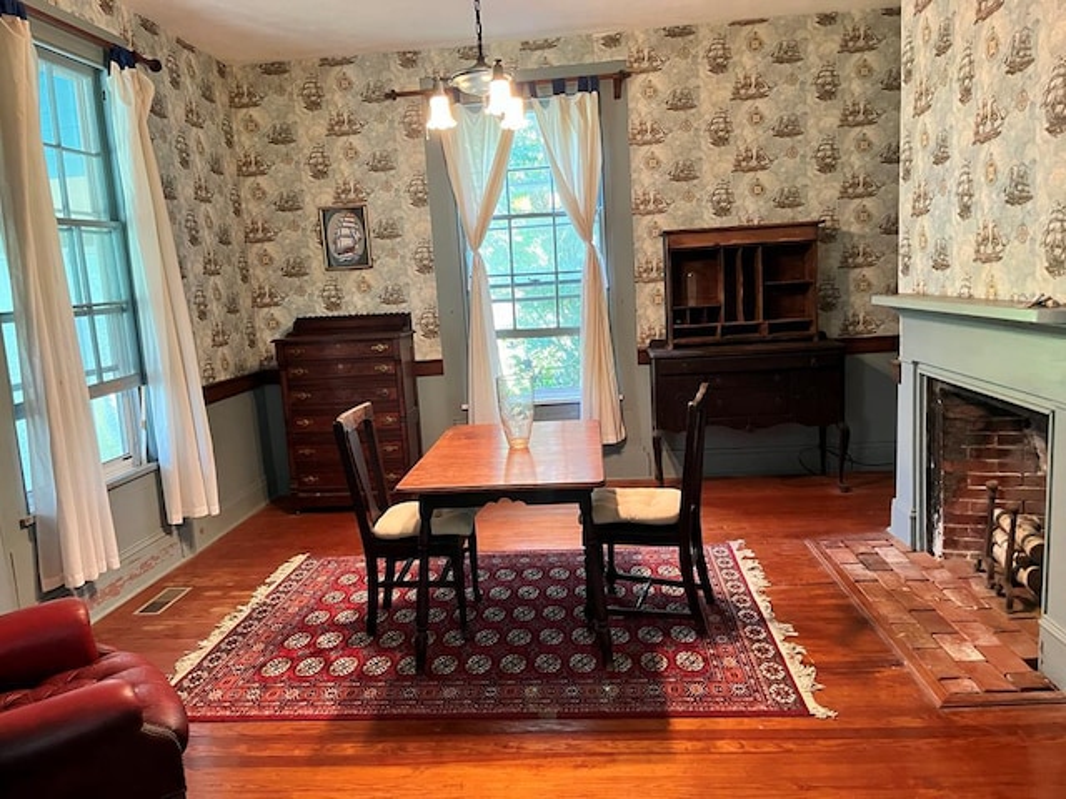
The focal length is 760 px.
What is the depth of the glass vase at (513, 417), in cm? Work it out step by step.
Edge pixels: (504, 376), (515, 450)
Actual span ≈ 29.4 cm
Span in the image = √((515 - 504)² + (450 - 376)²) = 75 px
Depth = focal length × actual span / span in the image = 760 × 29.4 / 75 = 297.9 cm
